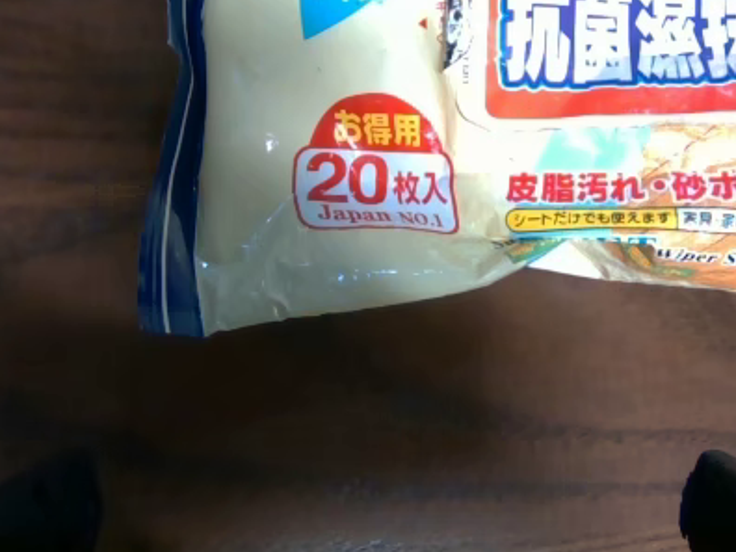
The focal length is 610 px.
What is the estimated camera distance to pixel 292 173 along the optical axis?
12.3 cm

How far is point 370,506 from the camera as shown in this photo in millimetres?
141

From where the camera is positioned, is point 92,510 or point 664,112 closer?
point 92,510

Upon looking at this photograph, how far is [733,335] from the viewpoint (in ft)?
0.553

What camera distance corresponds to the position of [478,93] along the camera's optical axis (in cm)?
13.1

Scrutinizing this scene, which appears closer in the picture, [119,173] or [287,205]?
[287,205]

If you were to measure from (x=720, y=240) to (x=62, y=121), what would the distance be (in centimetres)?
15.3

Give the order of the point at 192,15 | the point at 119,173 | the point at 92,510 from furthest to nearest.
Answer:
the point at 119,173 > the point at 192,15 > the point at 92,510

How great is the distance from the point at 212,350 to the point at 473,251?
0.208 feet

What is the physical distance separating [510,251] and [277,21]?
0.069 metres

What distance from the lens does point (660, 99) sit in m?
0.129

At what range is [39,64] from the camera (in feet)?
0.474

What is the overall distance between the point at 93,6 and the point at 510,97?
0.104 metres

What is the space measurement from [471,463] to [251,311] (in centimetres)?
6.9

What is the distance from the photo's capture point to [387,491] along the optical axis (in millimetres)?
143

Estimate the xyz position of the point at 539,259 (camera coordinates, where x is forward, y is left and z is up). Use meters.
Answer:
(0.138, -0.040, 0.004)

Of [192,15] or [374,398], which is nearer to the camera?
[192,15]

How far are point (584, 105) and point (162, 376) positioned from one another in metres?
0.112

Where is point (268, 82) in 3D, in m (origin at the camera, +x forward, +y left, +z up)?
(0.124, 0.020, 0.040)

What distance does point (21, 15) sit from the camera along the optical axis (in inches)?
5.73

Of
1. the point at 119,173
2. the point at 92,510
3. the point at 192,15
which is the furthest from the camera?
the point at 119,173

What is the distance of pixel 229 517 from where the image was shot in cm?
13.5

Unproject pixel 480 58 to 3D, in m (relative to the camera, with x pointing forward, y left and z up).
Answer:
(0.131, -0.025, 0.048)
